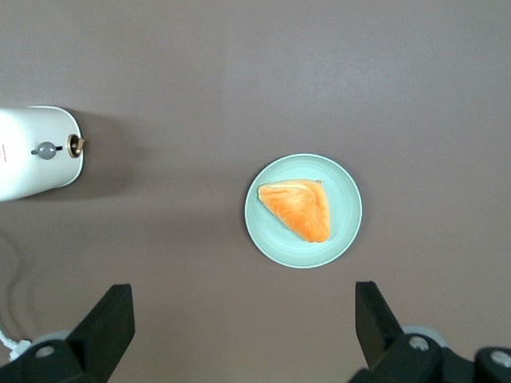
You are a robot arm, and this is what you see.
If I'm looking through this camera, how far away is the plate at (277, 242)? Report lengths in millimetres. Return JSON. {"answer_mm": 656}
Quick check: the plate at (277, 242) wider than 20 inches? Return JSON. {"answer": false}
